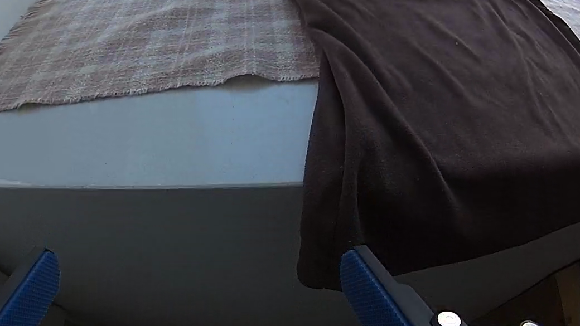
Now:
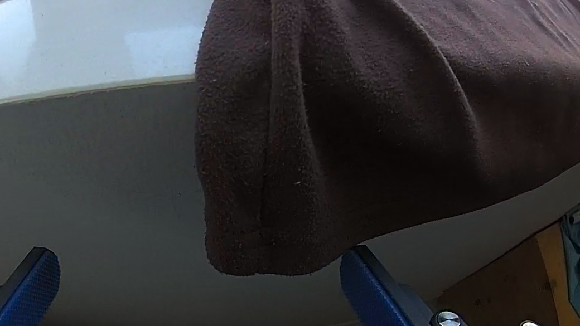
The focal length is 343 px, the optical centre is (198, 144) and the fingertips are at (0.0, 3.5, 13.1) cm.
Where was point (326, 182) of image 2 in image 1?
[365, 242]
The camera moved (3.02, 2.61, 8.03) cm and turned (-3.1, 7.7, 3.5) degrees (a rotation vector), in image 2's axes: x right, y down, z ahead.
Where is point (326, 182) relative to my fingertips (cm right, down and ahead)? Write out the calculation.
In image 1: (365, 242)
Lens distortion: too large to triangulate
Depth ≈ 9.1 cm
Right of the camera ≈ 3.6 cm
Down from the camera ≈ 1.0 cm
Offset = (right, down, depth) - fingertips = (3.6, 1.0, 9.1) - (0.0, 3.5, 13.1) = (3.6, -2.5, -4.0) cm
Is that point where the fingertips would close? no
